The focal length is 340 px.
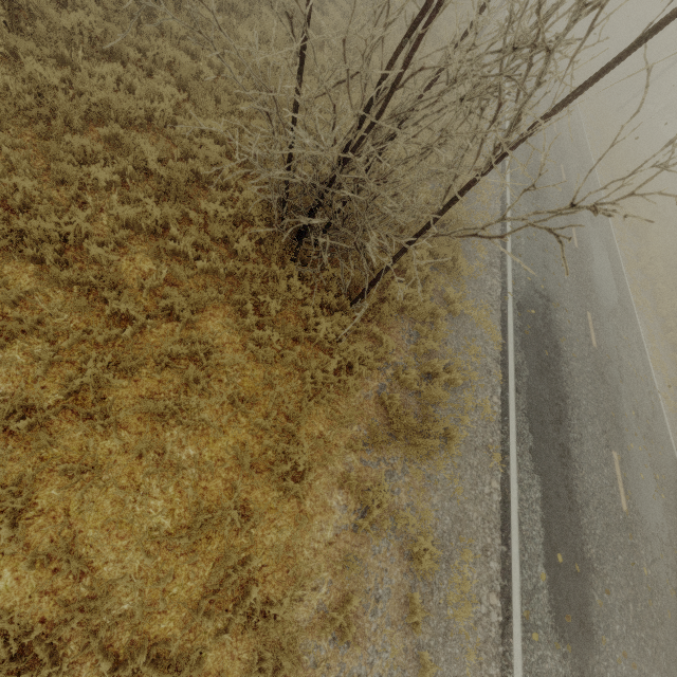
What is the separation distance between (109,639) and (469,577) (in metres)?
5.50

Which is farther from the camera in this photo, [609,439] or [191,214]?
[609,439]

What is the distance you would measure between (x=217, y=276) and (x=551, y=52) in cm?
563

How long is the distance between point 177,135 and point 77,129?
190cm

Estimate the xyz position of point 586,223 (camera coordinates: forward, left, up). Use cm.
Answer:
(1541, -1129, 522)

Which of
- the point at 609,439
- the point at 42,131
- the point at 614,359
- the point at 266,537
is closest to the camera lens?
the point at 266,537

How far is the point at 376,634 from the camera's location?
5035mm

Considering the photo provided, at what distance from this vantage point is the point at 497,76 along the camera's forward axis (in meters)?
3.70

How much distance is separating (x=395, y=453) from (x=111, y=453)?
15.0 ft

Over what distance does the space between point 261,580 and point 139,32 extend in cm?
1183

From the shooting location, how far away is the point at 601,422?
30.9 ft

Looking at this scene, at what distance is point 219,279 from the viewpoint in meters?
6.45

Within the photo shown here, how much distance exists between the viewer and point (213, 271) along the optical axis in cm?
632

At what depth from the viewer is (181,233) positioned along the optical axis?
649 cm

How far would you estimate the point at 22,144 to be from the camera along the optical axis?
5.73 metres

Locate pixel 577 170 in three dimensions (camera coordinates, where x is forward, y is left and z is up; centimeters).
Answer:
(1805, -1272, 894)

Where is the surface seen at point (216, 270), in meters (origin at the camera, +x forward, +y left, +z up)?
(6.30, 2.28, 1.27)

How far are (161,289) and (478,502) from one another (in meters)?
7.28

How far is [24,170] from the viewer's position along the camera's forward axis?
554 cm

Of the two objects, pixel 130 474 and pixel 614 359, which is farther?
pixel 614 359

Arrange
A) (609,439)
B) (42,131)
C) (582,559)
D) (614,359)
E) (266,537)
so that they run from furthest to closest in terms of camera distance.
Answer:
(614,359)
(609,439)
(582,559)
(42,131)
(266,537)

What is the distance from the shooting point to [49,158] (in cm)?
568

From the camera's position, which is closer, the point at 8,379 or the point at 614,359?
the point at 8,379
